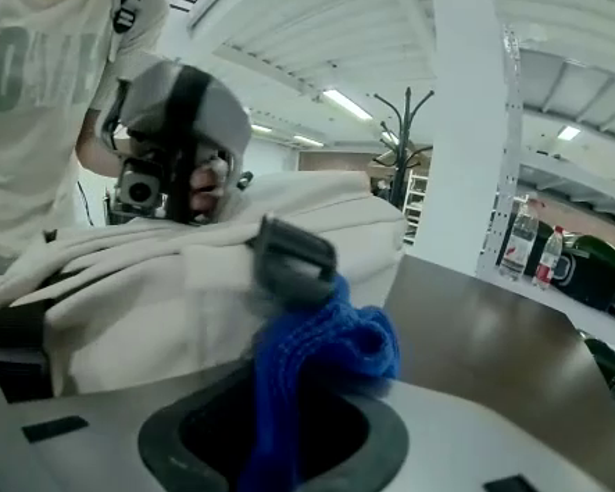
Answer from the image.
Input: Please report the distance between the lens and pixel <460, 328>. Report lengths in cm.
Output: Approx. 27.4 cm
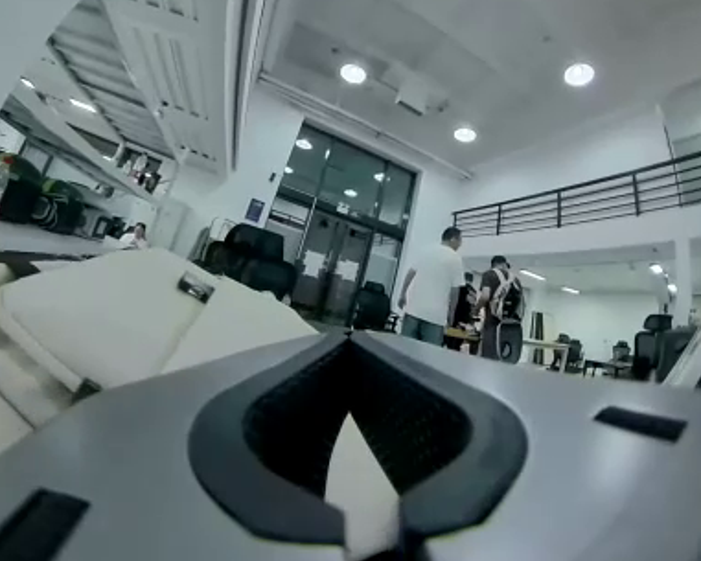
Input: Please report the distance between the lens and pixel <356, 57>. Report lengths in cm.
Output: Approx. 469.8 cm
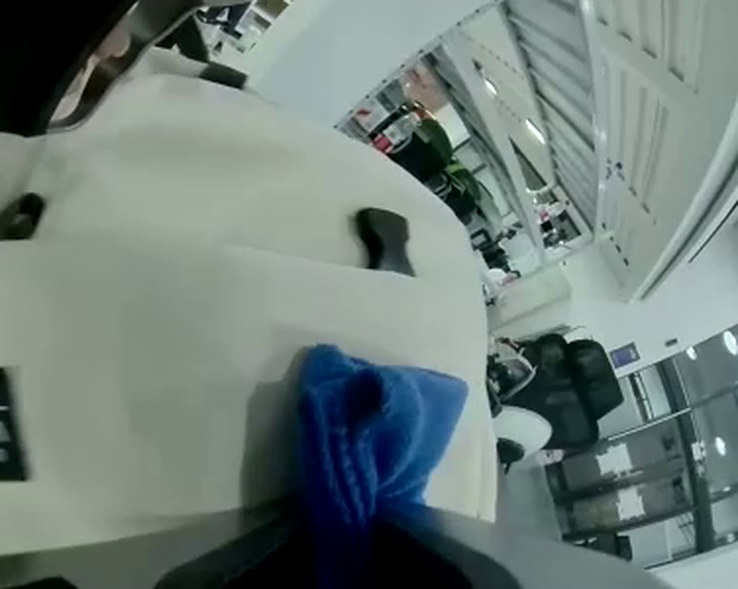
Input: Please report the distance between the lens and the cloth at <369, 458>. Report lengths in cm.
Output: Approx. 8.1 cm
